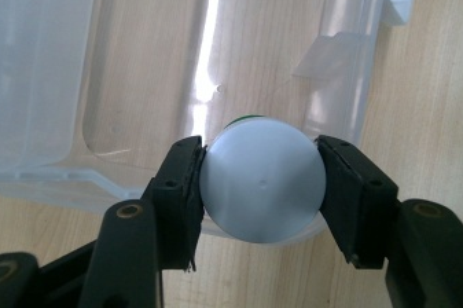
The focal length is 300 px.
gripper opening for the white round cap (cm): 3.9
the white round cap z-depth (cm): 9.0
